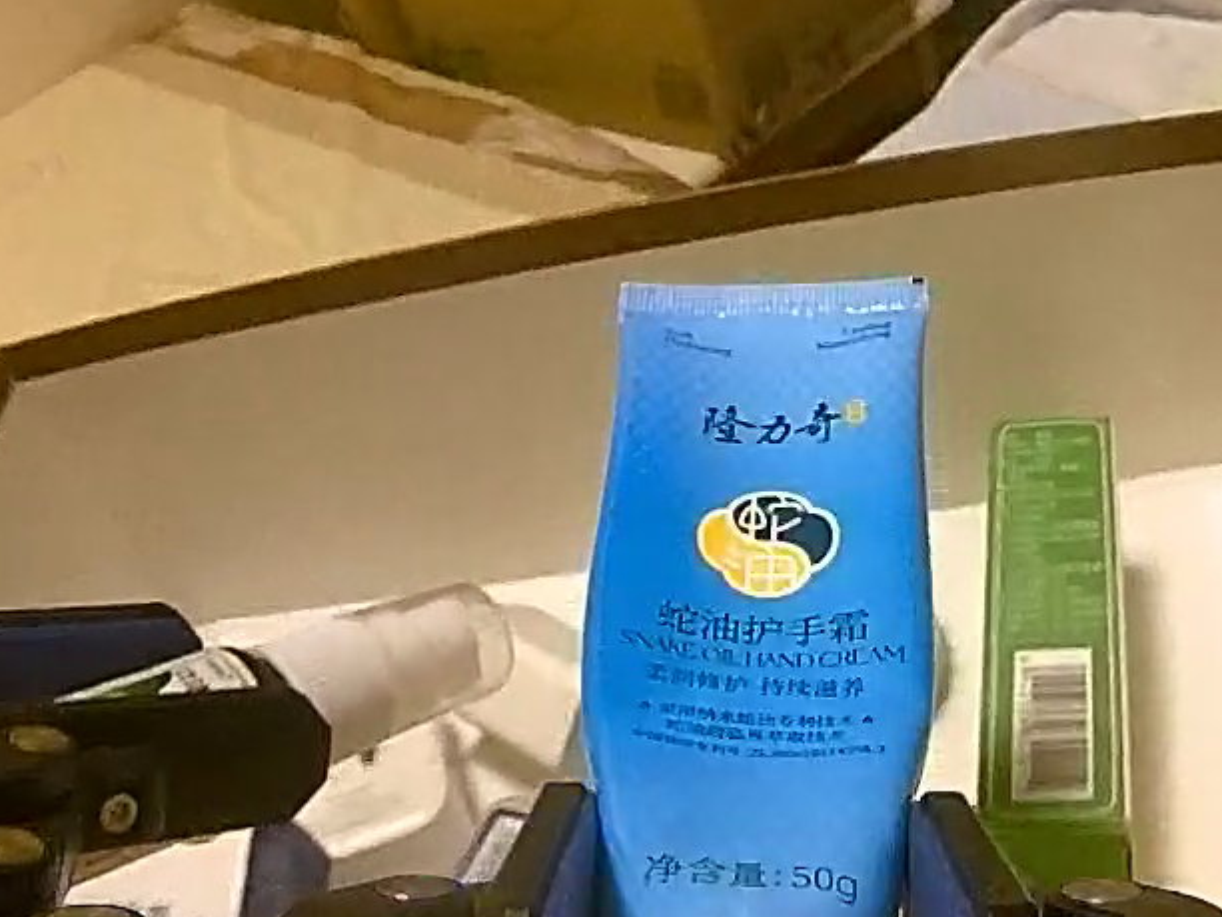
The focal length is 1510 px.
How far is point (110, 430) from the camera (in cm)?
38.5
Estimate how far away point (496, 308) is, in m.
0.36
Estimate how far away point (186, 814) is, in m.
0.18
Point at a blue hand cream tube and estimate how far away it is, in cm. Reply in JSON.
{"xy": [761, 578], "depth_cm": 16.4}
